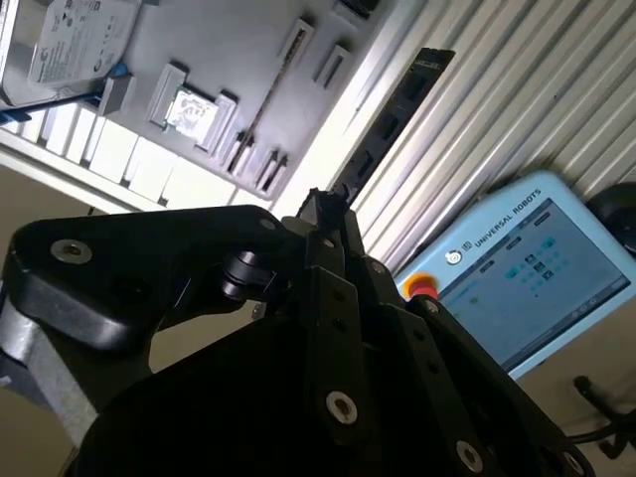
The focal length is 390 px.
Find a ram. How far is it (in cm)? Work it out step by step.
Position in the image: (395, 110)
Edge pixels: (347, 184), (439, 50)
Size in pixels = sqrt((439 - 347)**2 + (184 - 50)**2) = 163 px
Real size ~ 5.8 cm
Distance from the camera = focal length * real size / size in pixels = 390 * 5.8 / 163 = 13.9 cm
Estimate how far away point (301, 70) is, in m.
0.341
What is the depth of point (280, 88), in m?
0.348
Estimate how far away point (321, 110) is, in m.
0.359
